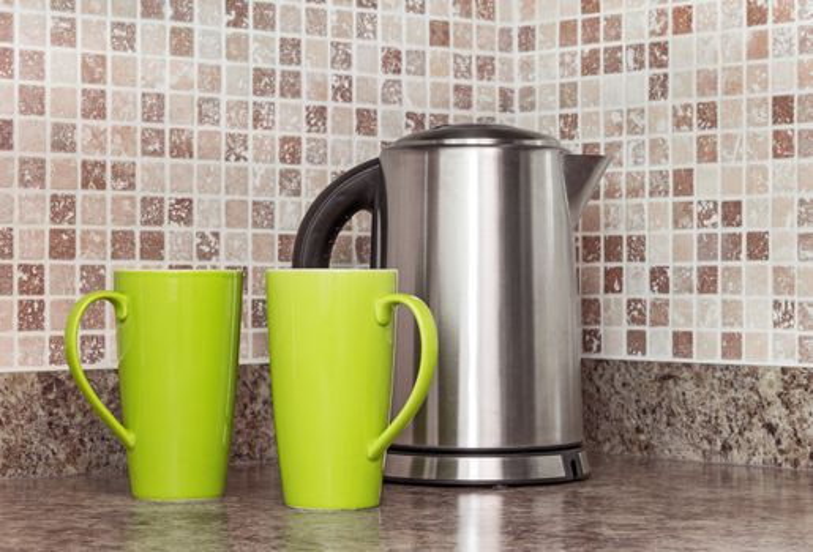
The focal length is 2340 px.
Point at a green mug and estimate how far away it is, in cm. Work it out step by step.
Location: (338, 380)
Opposite edges: (332, 507), (344, 270)
Apparent span = √((344 − 332)² + (507 − 270)²) = 237 px
True span ≈ 15.2 cm
Depth = focal length × true span ÷ apparent span = 2340 × 15.2 ÷ 237 = 150.1 cm
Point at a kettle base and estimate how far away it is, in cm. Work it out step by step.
Location: (485, 467)
Opposite edges: (384, 467), (589, 466)
Apparent span = √((589 − 384)² + (467 − 466)²) = 205 px
True span ≈ 14.2 cm
Depth = focal length × true span ÷ apparent span = 2340 × 14.2 ÷ 205 = 162.1 cm
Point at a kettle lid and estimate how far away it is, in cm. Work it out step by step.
Location: (477, 136)
Opposite edges: (390, 145), (556, 139)
Apparent span = √((556 − 390)² + (145 − 139)²) = 166 px
True span ≈ 11.6 cm
Depth = focal length × true span ÷ apparent span = 2340 × 11.6 ÷ 166 = 163.5 cm
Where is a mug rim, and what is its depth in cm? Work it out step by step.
Location: (177, 272)
Opposite edges: (114, 272), (242, 272)
Apparent span = 242 − 114 = 128 px
True span ≈ 8.3 cm
Depth = focal length × true span ÷ apparent span = 2340 × 8.3 ÷ 128 = 151.7 cm
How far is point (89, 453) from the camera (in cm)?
166.8
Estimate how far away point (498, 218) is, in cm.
161.9
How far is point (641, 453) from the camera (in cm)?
180.4
